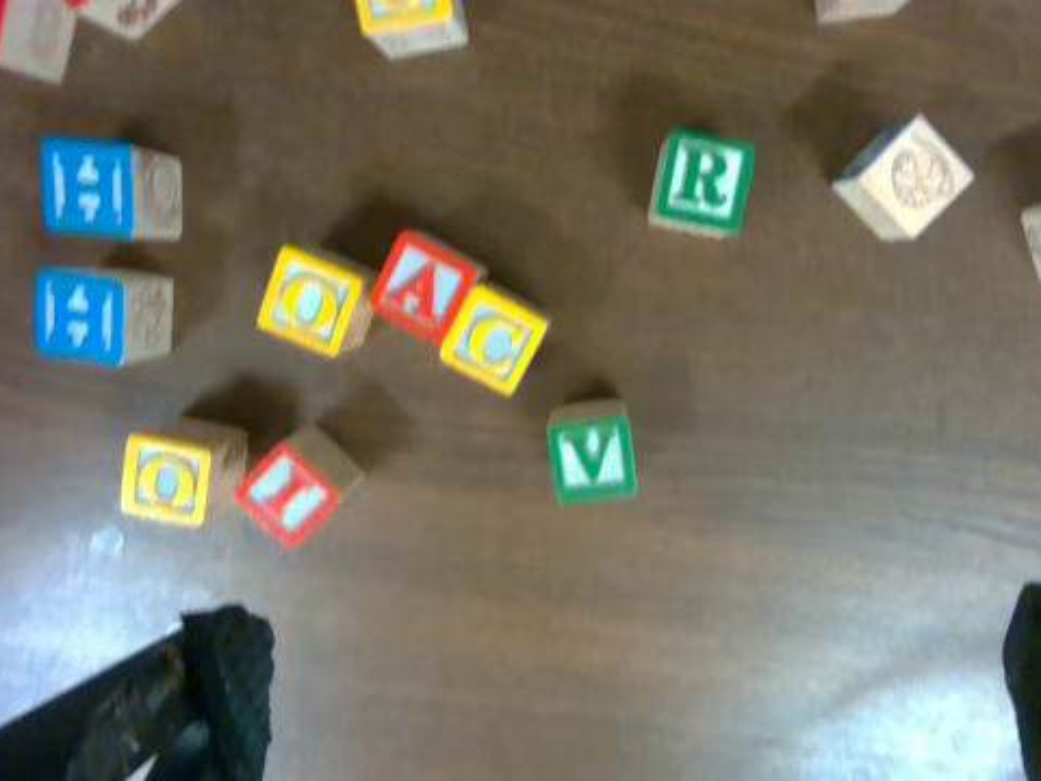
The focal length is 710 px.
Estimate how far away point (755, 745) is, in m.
0.32
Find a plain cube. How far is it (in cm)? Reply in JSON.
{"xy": [111, 183], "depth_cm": 23.7}
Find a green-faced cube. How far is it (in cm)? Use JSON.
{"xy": [705, 172], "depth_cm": 24.4}
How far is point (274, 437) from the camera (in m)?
0.29
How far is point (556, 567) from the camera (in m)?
0.30
